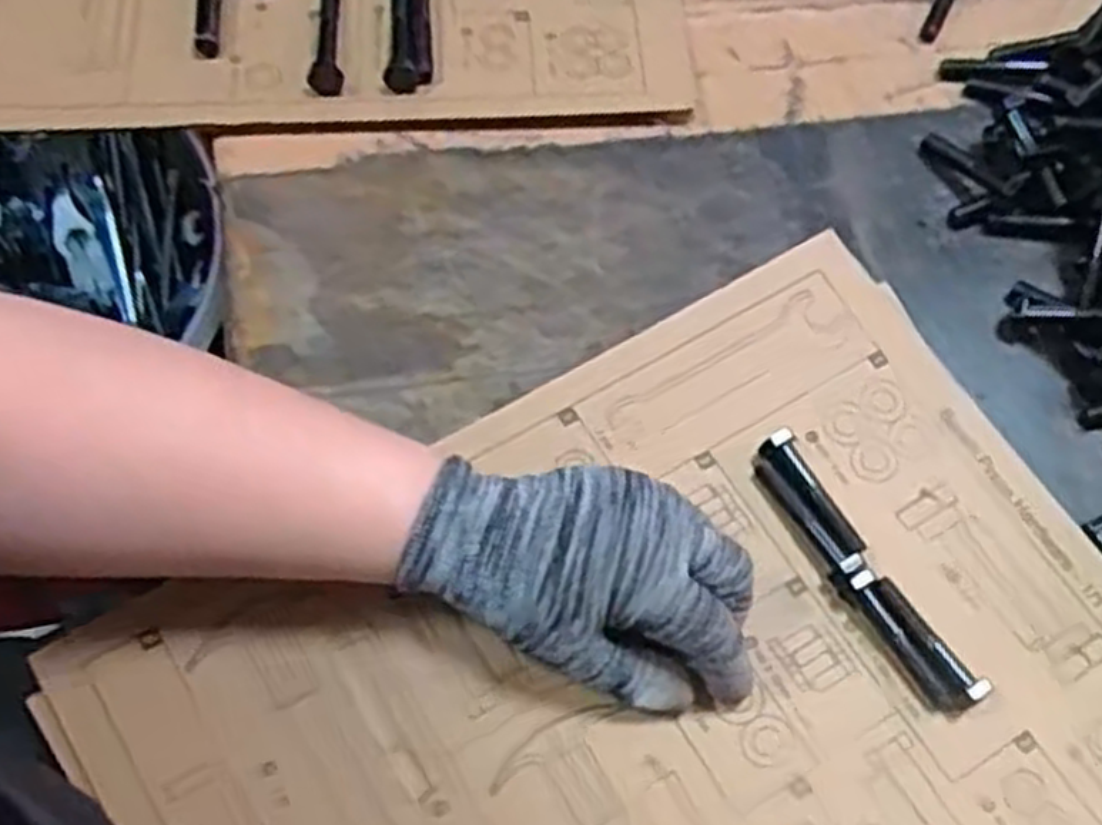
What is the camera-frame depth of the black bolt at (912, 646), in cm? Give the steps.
Opposite edges: (856, 586), (973, 708)
True size across the line of sight ≈ 6.6 cm
Apparent size = √((973 − 856)² + (708 − 586)²) = 169 px
Focal length ≈ 1070 px
Distance from the camera = focal length × true size ÷ apparent size = 1070 × 6.6 ÷ 169 = 41.8 cm
